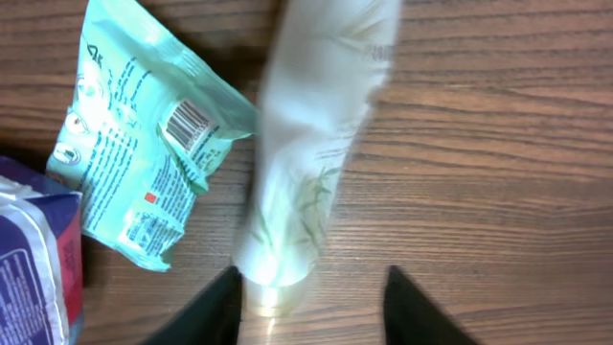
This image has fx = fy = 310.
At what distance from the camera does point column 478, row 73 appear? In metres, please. From the lens, point column 478, row 73 is about 0.157 m away.
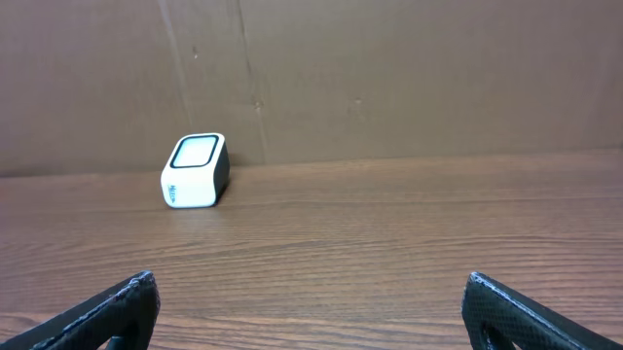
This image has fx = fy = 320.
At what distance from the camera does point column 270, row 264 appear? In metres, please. From the lens, point column 270, row 264 is about 0.379 m away.
